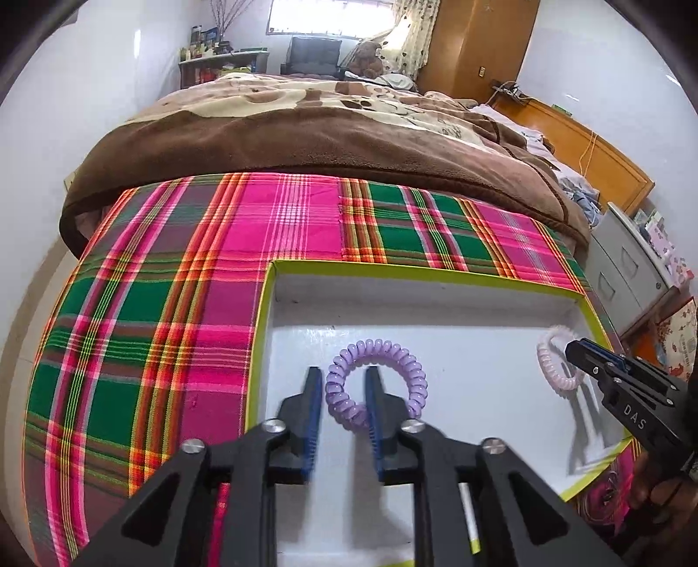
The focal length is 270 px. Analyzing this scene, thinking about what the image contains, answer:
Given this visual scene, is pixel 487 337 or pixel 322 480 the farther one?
pixel 487 337

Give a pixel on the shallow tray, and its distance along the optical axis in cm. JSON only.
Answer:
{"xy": [392, 273], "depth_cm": 15.7}

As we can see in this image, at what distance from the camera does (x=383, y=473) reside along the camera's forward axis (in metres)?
0.067

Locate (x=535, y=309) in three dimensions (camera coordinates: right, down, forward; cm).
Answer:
(16.1, 0.4, 18.8)

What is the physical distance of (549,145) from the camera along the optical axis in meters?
1.073

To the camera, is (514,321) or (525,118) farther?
(525,118)

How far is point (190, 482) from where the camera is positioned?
50 millimetres

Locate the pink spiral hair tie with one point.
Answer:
(554, 362)

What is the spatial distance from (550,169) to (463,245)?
45.26 inches

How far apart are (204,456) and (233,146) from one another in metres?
0.573

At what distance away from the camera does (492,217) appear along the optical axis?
29.2 centimetres

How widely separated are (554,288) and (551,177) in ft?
3.528

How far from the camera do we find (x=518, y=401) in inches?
5.69

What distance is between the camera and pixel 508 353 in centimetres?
16.8

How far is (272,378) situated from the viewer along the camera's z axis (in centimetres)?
13.5

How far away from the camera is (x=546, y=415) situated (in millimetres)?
140

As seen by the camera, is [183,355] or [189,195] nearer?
[183,355]

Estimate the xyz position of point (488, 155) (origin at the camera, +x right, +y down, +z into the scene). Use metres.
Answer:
(0.470, -0.493, 0.691)

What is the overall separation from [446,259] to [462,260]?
18 millimetres
